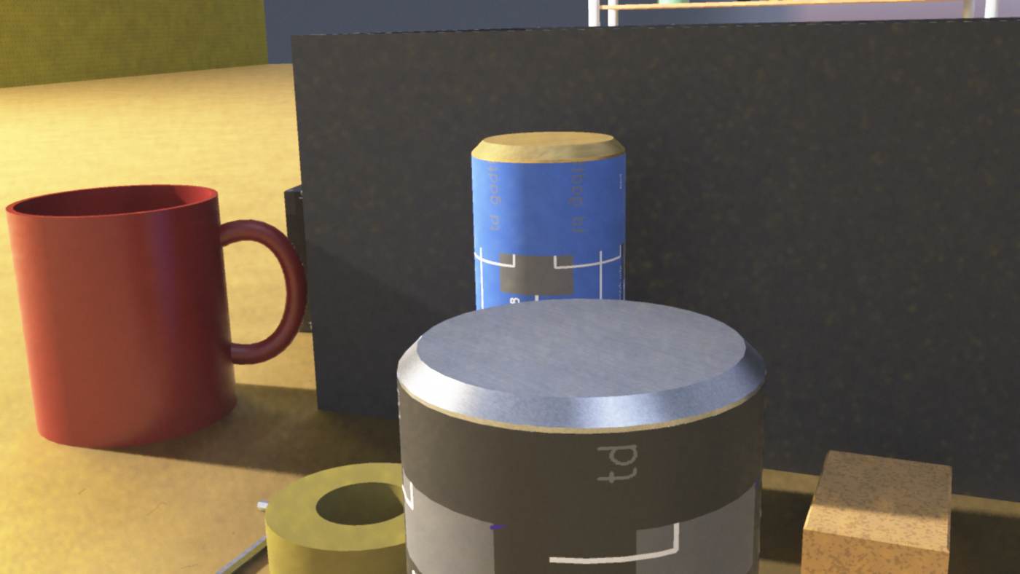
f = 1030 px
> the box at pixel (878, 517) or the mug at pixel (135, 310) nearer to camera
The box.
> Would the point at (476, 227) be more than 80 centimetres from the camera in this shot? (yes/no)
No.
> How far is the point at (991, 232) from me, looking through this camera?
35.7 centimetres.
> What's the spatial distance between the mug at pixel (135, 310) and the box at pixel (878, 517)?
30.0 centimetres.
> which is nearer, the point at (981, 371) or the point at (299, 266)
The point at (981, 371).
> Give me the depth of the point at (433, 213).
43.7 centimetres.
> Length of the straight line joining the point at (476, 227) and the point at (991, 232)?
17.8 centimetres.
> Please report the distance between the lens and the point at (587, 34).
39.4 centimetres.
